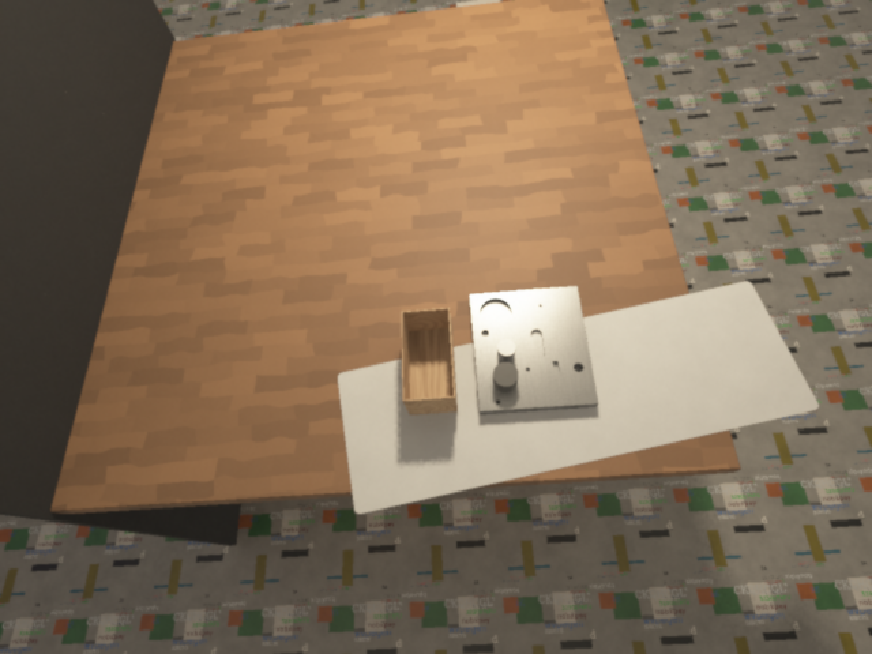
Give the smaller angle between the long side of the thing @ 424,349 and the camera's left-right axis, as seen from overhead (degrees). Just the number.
87
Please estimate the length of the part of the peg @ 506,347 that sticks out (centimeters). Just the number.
2.4
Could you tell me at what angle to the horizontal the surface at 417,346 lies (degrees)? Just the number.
0
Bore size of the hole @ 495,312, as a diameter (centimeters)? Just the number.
5.3
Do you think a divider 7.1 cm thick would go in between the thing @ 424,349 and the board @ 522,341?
No.
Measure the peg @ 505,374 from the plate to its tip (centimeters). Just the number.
2.7
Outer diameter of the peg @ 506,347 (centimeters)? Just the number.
2.8
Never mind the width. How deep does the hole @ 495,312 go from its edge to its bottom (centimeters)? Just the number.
0.9
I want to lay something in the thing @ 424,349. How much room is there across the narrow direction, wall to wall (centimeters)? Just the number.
7.2
